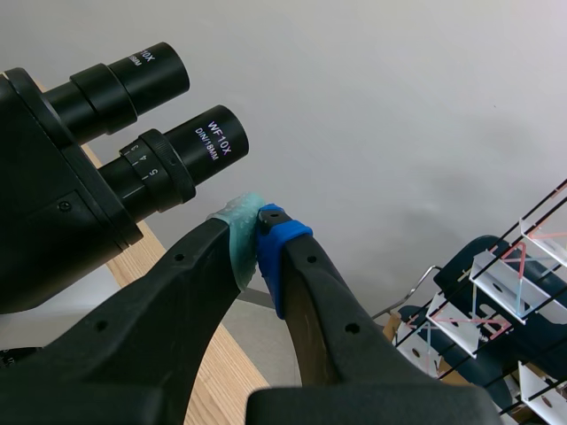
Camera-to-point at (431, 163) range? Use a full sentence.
In this image, the depth of the point at (431, 163) is roughly 42.1 inches.
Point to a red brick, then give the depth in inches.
I can't answer that: there isn't a red brick in the photo.
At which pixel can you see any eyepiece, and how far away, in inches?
(208, 142), 6.2 inches
